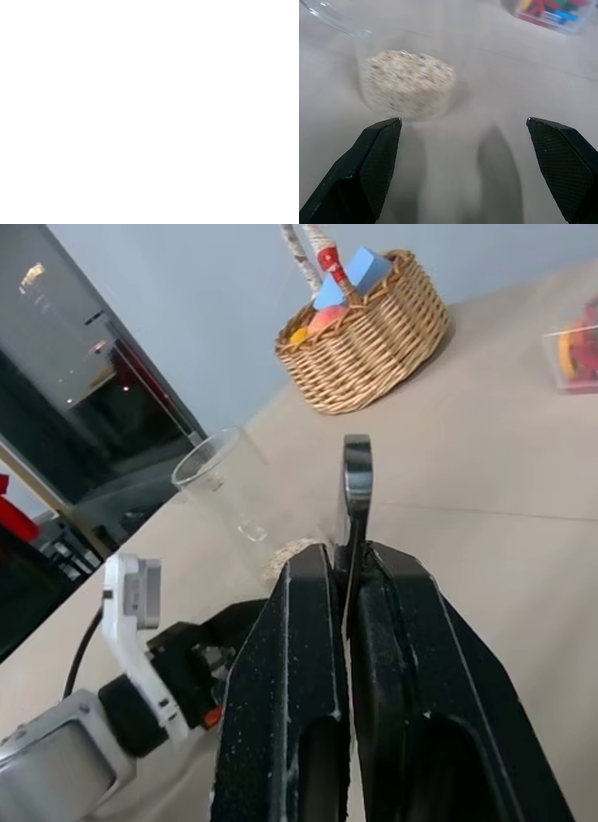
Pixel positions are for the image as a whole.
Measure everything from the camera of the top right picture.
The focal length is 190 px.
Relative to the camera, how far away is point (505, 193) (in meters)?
0.097

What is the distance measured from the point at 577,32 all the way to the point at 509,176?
319mm

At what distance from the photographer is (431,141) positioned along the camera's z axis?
0.111m

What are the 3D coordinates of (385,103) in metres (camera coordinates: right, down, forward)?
(-0.038, -0.006, 0.110)

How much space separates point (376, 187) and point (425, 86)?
58 mm

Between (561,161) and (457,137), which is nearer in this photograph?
(561,161)

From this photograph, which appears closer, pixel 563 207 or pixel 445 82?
pixel 563 207

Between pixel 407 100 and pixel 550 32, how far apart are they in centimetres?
27.1

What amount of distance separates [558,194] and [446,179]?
0.051m

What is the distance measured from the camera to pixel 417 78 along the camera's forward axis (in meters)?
0.107

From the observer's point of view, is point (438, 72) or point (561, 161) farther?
point (438, 72)

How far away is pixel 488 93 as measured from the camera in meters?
0.143

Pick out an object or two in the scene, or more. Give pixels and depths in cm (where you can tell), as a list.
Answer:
- smooth desk (495, 93)
- oatmeal (407, 83): 10.4 cm

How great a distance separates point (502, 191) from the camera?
98mm

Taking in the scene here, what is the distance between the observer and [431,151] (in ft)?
0.349

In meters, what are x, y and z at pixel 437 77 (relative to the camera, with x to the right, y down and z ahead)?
(-0.007, -0.021, 0.111)

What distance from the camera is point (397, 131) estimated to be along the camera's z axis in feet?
0.291

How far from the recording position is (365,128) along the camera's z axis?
78mm
